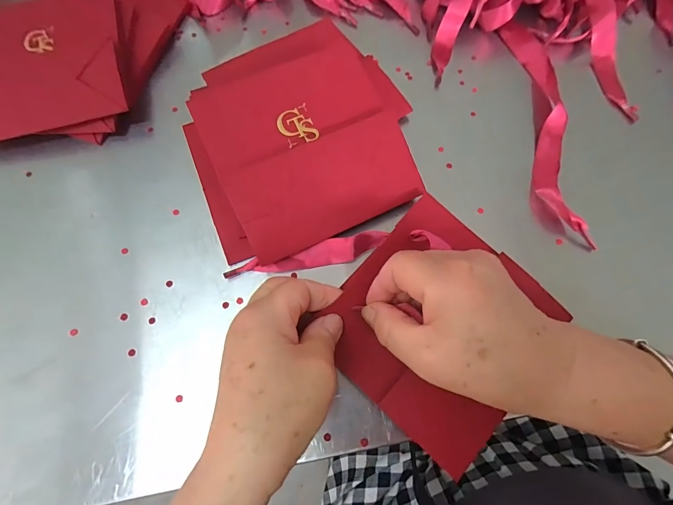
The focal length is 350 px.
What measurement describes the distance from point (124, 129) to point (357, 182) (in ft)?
0.711

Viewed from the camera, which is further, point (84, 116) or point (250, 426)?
point (84, 116)

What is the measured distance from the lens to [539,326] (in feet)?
0.605

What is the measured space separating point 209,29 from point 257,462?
39.1cm

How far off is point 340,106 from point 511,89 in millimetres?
272

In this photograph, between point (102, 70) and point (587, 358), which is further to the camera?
point (102, 70)

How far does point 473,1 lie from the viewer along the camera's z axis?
33.9 centimetres

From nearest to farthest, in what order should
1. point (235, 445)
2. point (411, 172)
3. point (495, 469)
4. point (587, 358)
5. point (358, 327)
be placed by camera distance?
point (235, 445), point (587, 358), point (358, 327), point (411, 172), point (495, 469)

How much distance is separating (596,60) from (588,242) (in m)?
0.199

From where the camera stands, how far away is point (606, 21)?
327mm

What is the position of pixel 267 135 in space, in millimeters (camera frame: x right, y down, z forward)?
(-53, -89, 265)

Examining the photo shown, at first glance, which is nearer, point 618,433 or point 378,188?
point 618,433

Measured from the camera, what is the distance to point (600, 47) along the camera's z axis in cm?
33.4

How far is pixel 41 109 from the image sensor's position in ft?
0.964

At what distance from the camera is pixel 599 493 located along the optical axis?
11.35 inches

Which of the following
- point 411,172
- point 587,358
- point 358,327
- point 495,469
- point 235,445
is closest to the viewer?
point 235,445

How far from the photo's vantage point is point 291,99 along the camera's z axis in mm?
273

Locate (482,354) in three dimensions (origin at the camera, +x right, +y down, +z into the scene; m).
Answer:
(0.073, 0.050, 0.173)

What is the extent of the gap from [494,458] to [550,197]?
23.9 cm

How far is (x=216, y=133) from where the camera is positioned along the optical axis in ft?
0.839

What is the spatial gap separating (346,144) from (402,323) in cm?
14.8

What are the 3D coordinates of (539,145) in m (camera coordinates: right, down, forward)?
(0.180, -0.095, 0.310)

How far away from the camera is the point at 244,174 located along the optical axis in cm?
25.6
